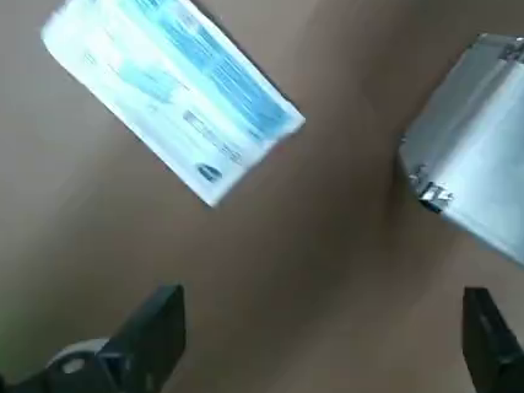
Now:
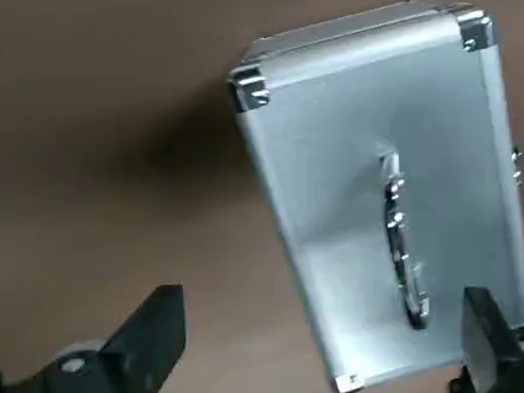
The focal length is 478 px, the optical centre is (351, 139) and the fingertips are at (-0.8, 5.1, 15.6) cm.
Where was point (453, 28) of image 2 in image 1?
out of view
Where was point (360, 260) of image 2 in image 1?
out of view
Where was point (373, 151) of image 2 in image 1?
out of view
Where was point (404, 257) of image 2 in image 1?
out of view
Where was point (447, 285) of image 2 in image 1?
out of view
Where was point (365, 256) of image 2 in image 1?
out of view
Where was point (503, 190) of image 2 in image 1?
out of view
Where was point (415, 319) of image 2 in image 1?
out of view
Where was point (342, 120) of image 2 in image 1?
[502, 171]
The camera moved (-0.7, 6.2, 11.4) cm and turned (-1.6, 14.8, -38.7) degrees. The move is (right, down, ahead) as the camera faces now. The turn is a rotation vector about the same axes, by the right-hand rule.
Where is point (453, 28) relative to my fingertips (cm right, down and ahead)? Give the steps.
Match in image 1: out of view, so can't triangulate
Depth by eye ≈ 26.7 cm
Right of the camera = (x - centre x) · depth / focal length = (453 - 351) · 26.7 / 478 = 5.7 cm
Down from the camera = (y - centre y) · depth / focal length = (28 - 139) · 26.7 / 478 = -6.2 cm
Offset = (right, down, depth) - fingertips = (5.7, -6.2, 26.7) - (-0.8, 5.1, 15.6) = (6.5, -11.3, 11.1) cm
Between the fingers? no
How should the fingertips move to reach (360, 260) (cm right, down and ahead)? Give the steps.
Match in image 1: out of view, so can't triangulate
Depth by eye ≈ 30.5 cm
Right of the camera = (x - centre x) · depth / focal length = (360 - 351) · 30.5 / 478 = 0.6 cm
Down from the camera = (y - centre y) · depth / focal length = (260 - 139) · 30.5 / 478 = 7.7 cm
Offset = (right, down, depth) - fingertips = (0.6, 7.7, 30.5) - (-0.8, 5.1, 15.6) = (1.4, 2.6, 14.9) cm
Between the fingers? no
